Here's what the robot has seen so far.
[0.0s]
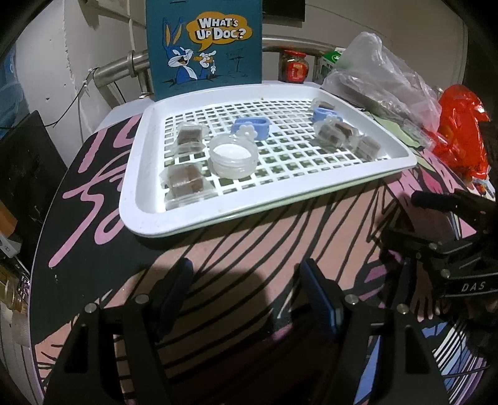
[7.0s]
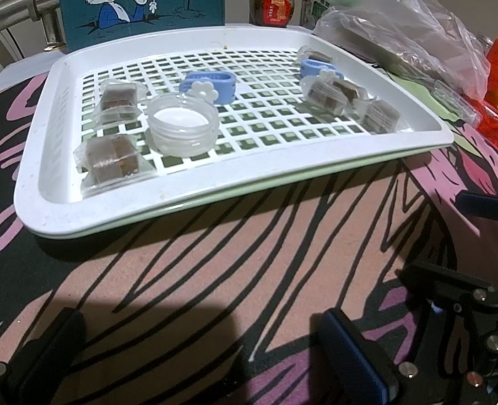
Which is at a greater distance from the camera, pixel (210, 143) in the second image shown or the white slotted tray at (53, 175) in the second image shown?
pixel (210, 143) in the second image shown
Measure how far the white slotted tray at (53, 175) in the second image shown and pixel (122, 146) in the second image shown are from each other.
roughly 4 cm
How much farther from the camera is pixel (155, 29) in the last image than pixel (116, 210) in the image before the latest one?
22 cm
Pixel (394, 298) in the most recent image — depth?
roughly 13 cm
